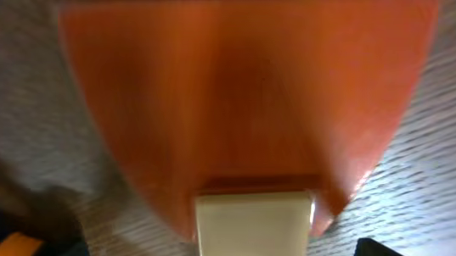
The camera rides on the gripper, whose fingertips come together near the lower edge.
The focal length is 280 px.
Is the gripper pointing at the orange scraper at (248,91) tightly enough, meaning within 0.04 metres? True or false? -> False.
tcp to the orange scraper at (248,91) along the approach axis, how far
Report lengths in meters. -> 0.011 metres.
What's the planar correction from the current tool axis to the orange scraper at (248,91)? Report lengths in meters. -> 0.009 metres to the right and 0.052 metres up.
